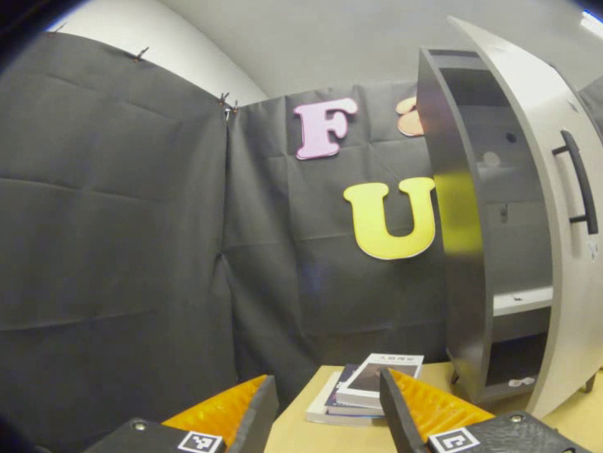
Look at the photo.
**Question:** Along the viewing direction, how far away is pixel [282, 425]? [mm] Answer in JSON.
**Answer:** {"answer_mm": 488}

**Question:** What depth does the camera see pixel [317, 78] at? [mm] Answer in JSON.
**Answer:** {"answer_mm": 2352}

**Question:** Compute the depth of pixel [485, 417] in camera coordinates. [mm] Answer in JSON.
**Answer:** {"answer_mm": 61}

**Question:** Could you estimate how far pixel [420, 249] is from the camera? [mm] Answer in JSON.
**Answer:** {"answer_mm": 865}

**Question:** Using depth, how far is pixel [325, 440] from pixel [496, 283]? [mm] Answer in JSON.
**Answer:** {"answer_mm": 654}

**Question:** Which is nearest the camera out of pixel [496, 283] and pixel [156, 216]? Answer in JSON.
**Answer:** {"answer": "pixel [496, 283]"}

